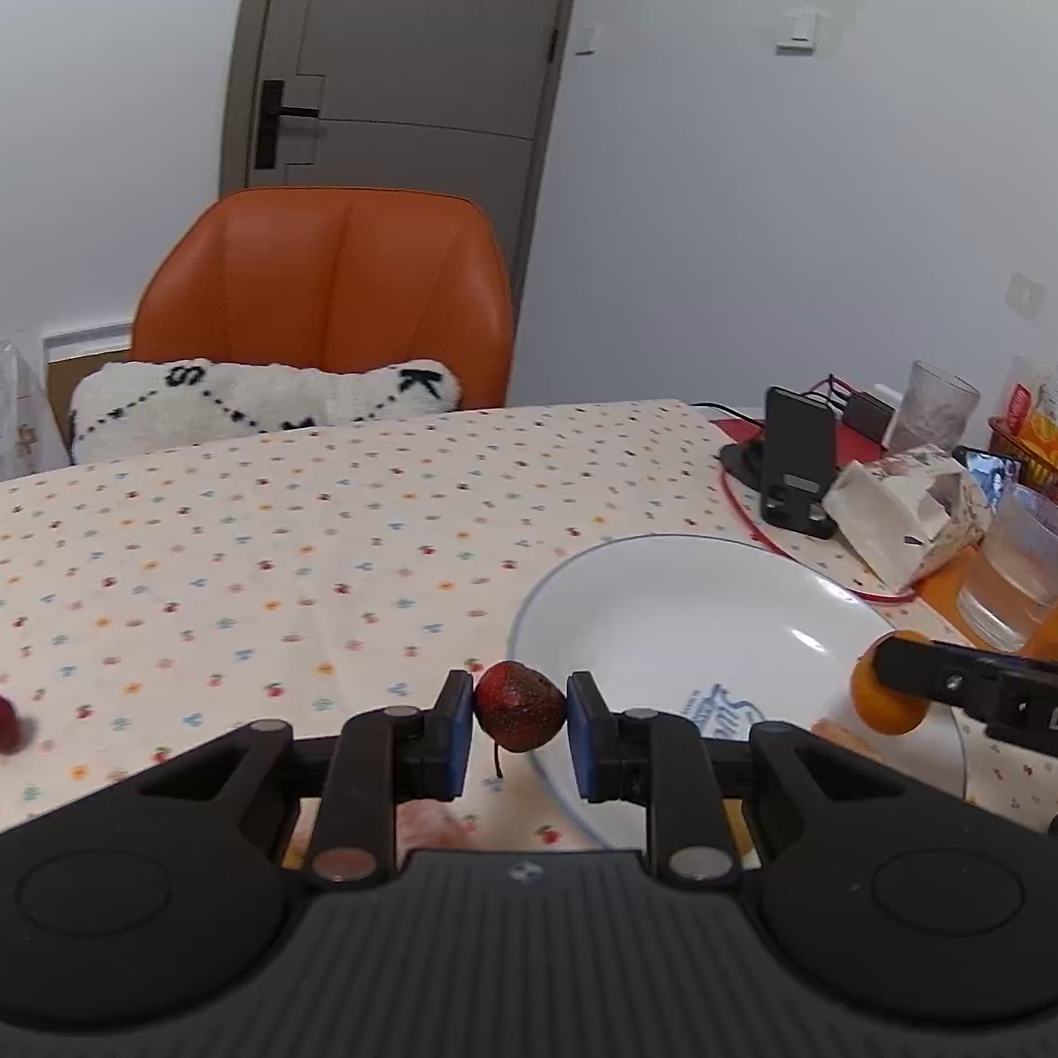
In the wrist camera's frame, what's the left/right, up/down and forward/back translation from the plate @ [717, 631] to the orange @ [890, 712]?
41 mm to the right, 19 mm down and 99 mm back.

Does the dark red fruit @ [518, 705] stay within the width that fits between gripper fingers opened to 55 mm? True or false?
True.

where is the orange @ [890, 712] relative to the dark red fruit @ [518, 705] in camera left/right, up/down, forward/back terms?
139 mm to the right, 25 mm down and 51 mm forward.

